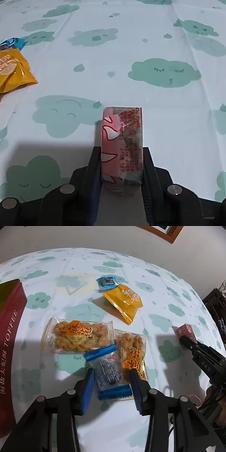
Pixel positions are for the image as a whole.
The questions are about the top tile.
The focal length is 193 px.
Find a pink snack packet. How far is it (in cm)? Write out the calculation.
Pixel: (121, 141)
Endpoints: (100, 146), (142, 146)
Apparent span = 142 − 100 = 42 px
Real span ≈ 2.3 cm
Depth = focal length × real span ÷ apparent span = 193 × 2.3 ÷ 42 = 10.6 cm
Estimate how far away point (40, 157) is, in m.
0.135
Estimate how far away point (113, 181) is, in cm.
9.8
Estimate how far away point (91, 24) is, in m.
0.270
